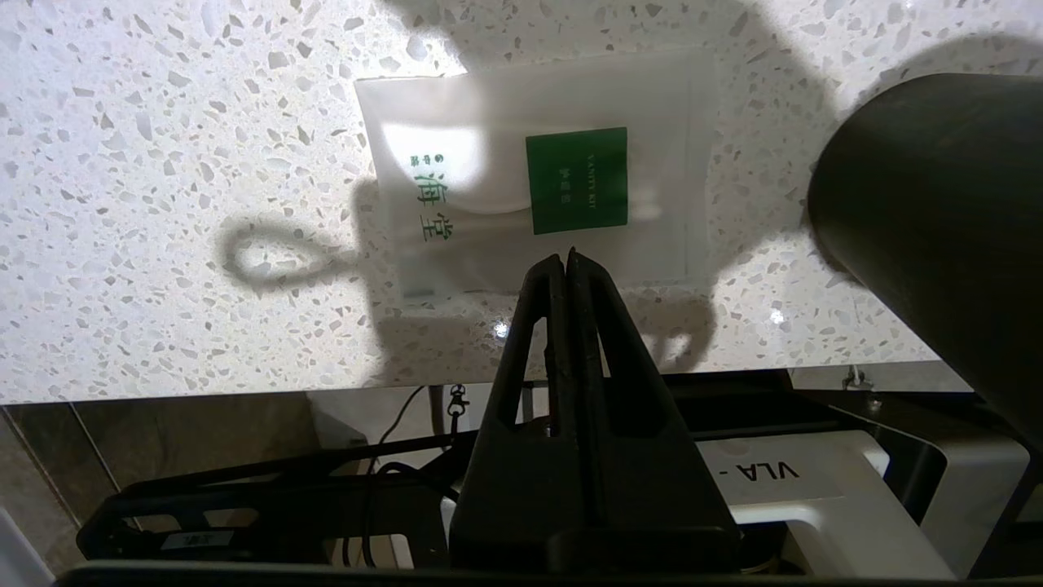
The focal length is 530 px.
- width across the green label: 29 mm
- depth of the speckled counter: 154 mm
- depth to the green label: 153 mm
